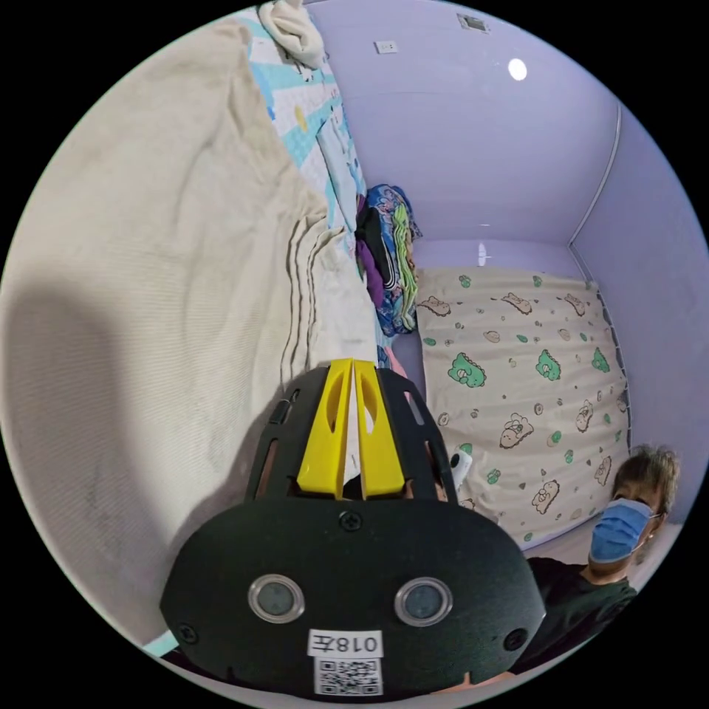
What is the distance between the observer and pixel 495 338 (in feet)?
4.789

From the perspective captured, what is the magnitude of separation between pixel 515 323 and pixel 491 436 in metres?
0.972

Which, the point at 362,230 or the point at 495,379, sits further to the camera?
the point at 495,379

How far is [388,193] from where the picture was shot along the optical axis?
1.362m

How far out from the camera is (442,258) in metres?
1.875

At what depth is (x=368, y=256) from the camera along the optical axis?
76.3 cm

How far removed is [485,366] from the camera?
4.700 ft

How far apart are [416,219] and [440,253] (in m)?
0.429

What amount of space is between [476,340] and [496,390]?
0.426 metres

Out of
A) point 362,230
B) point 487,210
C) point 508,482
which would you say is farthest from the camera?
point 487,210

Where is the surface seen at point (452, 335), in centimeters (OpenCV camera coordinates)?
(76.3, -19.5, 154.5)

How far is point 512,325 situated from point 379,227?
137.1 cm

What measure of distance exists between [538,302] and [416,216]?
144.7 centimetres

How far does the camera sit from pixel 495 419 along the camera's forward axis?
1.334 metres

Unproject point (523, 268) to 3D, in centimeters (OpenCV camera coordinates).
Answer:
(176.0, -96.6, 163.7)

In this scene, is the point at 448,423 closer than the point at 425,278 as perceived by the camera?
Yes

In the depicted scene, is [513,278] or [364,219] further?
[513,278]

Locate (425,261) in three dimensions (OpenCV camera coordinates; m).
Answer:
(0.691, -1.000, 1.894)

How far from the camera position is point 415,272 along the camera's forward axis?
1.494 metres

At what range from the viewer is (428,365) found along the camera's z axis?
151.7 cm

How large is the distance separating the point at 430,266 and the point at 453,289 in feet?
1.156

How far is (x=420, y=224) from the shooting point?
1.819 metres

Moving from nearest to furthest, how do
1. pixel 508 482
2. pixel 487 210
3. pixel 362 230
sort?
pixel 362 230 < pixel 508 482 < pixel 487 210
